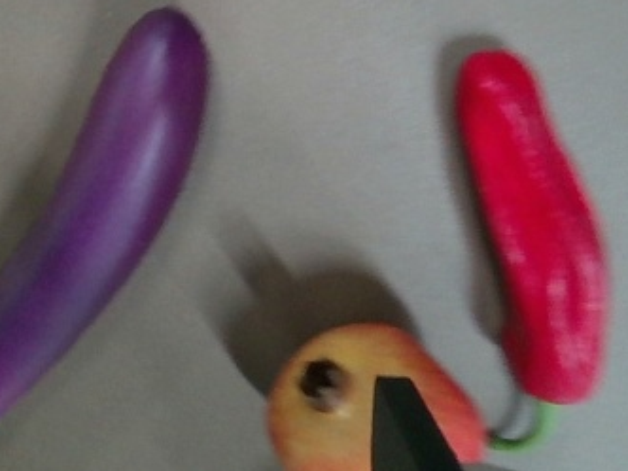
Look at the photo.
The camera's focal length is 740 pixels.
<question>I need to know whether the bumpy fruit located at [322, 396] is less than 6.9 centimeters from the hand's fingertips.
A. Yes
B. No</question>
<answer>B</answer>
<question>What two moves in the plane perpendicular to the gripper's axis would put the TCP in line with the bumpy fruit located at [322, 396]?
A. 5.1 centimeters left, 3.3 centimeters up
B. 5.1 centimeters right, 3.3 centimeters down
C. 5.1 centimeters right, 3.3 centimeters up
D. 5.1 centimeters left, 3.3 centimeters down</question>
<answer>B</answer>
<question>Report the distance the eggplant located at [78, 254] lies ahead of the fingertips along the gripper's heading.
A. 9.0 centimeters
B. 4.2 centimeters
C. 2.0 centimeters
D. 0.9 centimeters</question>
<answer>A</answer>
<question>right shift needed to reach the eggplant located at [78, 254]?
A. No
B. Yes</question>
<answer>A</answer>
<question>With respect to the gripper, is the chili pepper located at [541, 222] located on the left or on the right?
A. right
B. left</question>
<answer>A</answer>
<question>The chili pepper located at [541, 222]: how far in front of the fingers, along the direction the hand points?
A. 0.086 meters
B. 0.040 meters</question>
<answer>A</answer>
